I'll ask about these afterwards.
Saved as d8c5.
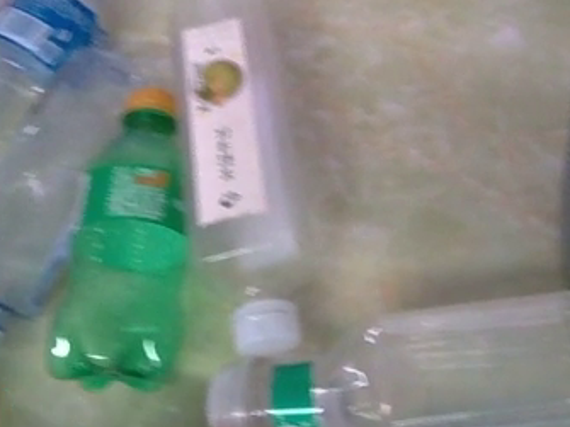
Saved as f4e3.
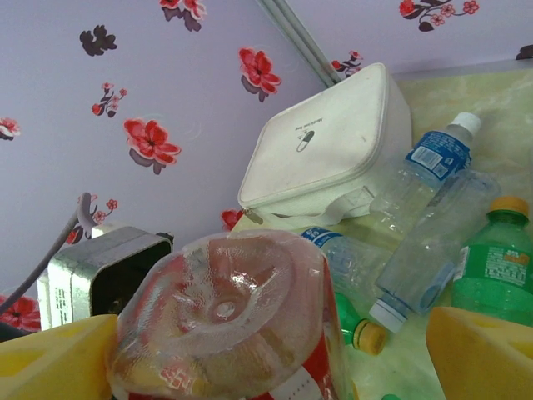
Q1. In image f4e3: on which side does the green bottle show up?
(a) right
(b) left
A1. a

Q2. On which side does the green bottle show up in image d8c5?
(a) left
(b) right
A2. a

